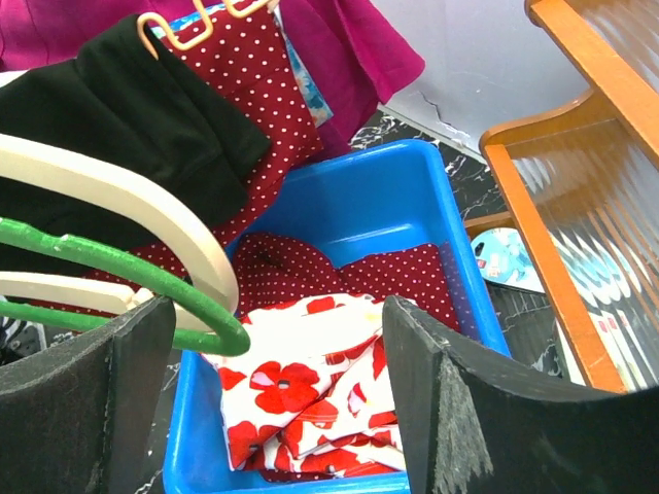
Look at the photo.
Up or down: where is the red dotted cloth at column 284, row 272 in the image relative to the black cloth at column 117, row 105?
Down

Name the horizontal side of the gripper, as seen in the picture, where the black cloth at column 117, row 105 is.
Left

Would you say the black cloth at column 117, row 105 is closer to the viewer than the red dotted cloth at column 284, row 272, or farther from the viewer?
Closer

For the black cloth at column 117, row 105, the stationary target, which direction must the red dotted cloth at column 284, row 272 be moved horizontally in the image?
Left

